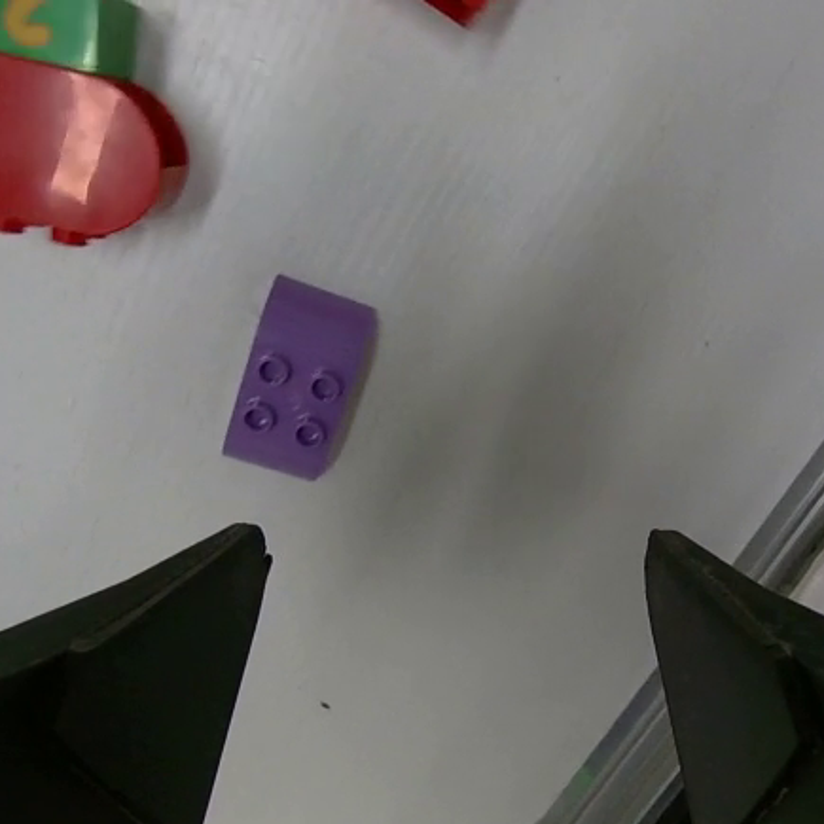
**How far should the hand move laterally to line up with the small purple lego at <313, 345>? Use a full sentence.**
In the left-right direction, the small purple lego at <313, 345> is displaced from the claw by 4.5 cm left.

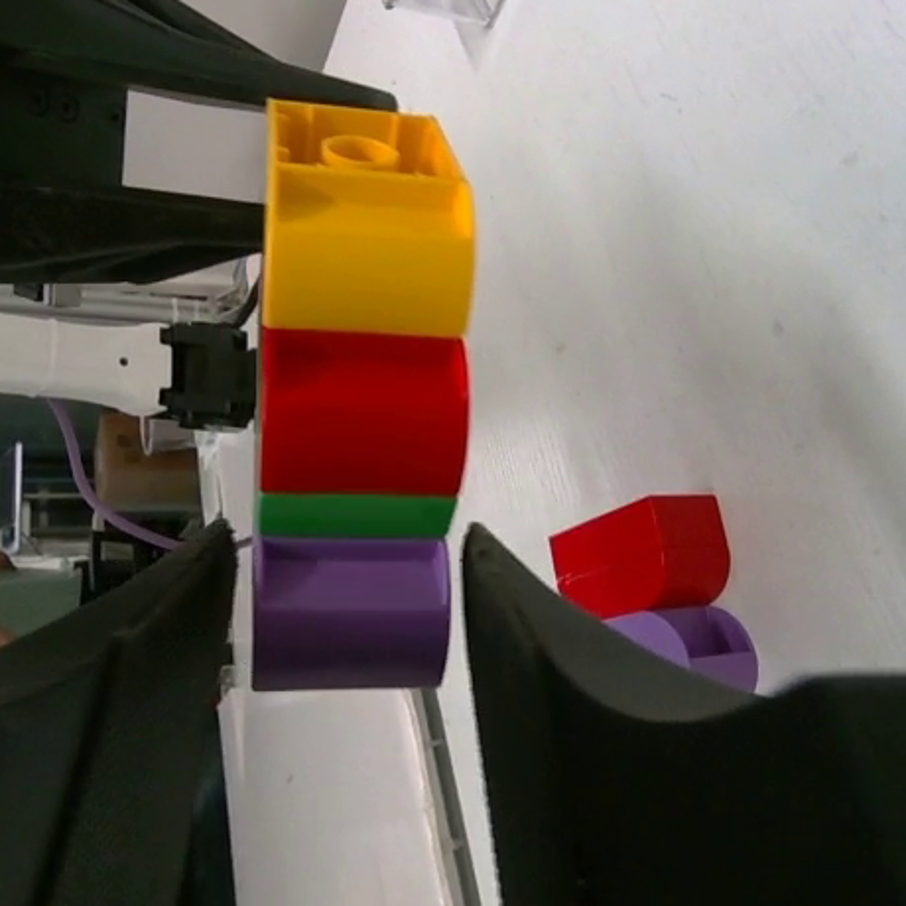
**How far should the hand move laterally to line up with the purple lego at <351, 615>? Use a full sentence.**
In the left-right direction, the purple lego at <351, 615> is displaced from the claw by 0.2 cm right.

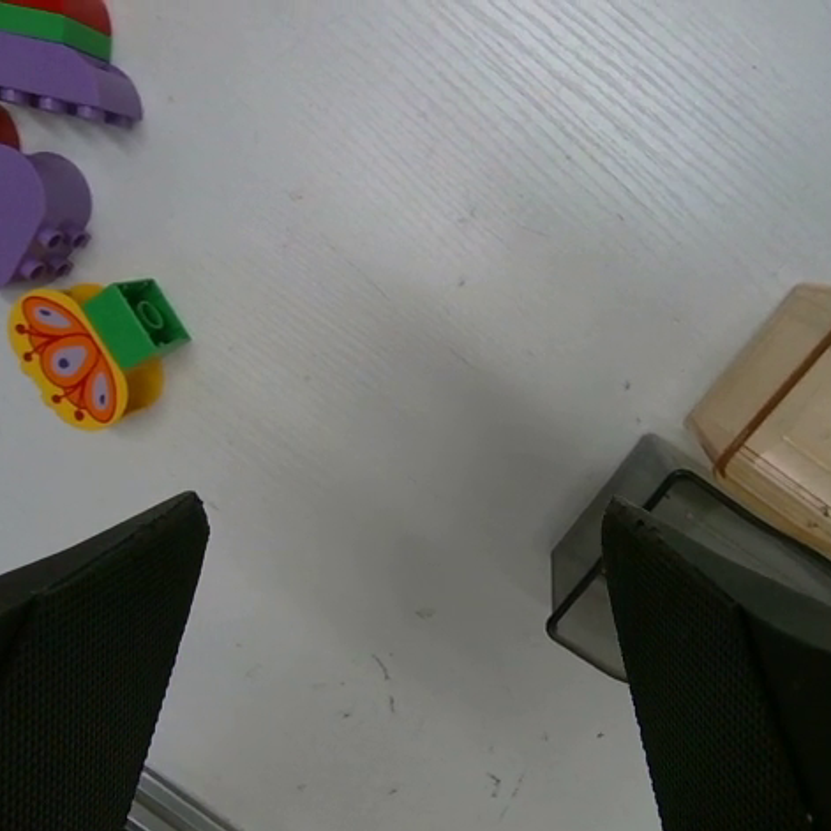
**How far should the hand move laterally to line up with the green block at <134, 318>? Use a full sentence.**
In the left-right direction, the green block at <134, 318> is displaced from the claw by 11.5 cm left.

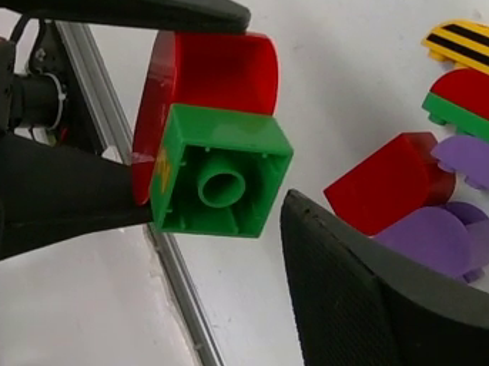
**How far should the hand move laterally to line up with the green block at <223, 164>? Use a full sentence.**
In the left-right direction, the green block at <223, 164> is displaced from the claw by 2.2 cm right.

